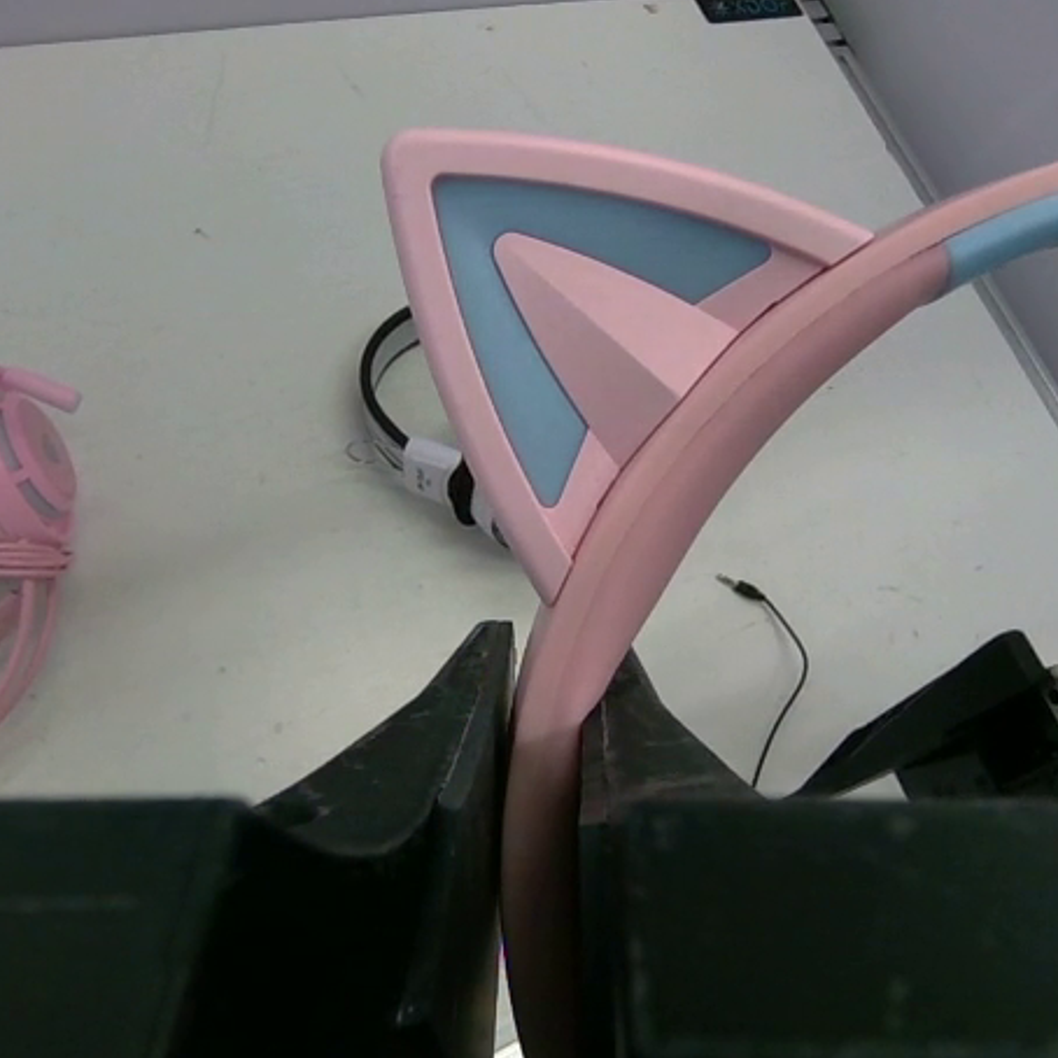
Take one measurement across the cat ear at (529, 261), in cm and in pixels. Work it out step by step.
Real size ≈ 4.1 cm
Edge pixels: (392, 141), (683, 396)
Size in the image = sqrt((683 - 392)^2 + (396 - 141)^2) = 387 px
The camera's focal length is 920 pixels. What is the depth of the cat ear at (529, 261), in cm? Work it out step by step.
Depth = focal length * real size / size in the image = 920 * 4.1 / 387 = 9.7 cm
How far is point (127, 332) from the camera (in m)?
0.559
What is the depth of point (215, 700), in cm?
50.1
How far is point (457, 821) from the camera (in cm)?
7.8
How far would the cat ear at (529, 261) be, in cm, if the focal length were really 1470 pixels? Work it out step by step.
Depth = focal length * real size / size in the image = 1470 * 4.1 / 387 = 15.6 cm
